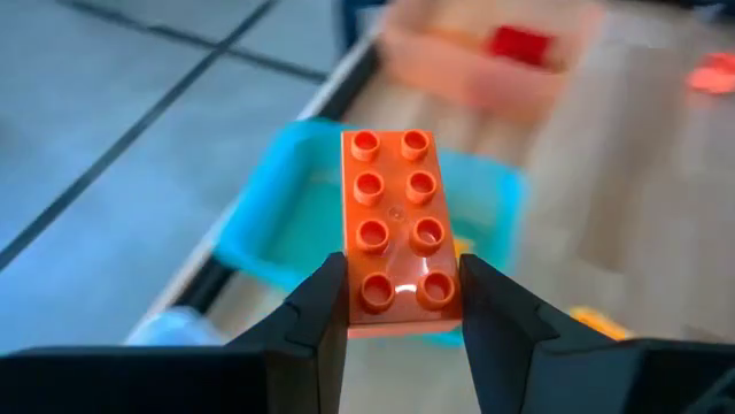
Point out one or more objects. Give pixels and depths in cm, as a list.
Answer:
- oblong orange-red block [395,224]: 11.0 cm

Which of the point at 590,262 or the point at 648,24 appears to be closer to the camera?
the point at 590,262

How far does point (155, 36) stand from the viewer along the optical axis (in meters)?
2.054

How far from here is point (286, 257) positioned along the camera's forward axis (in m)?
0.309

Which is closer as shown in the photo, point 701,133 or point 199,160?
point 701,133

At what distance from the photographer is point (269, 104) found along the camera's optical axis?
1671mm

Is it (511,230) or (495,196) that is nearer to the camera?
(511,230)

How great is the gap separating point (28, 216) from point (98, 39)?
1.197 m

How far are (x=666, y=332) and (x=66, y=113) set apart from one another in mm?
2297

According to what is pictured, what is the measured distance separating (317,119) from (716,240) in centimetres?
35.3

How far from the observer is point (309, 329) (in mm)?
65

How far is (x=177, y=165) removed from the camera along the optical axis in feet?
4.951

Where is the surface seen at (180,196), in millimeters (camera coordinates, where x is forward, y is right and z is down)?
(1419, -724, -56)

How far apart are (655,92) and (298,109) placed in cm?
144.2

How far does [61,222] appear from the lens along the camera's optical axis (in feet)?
4.584

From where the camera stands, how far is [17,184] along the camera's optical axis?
1.534 metres

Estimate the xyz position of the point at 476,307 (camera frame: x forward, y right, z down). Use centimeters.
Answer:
(8.4, 2.4, 2.2)

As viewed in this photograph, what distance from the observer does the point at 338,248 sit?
0.310 meters
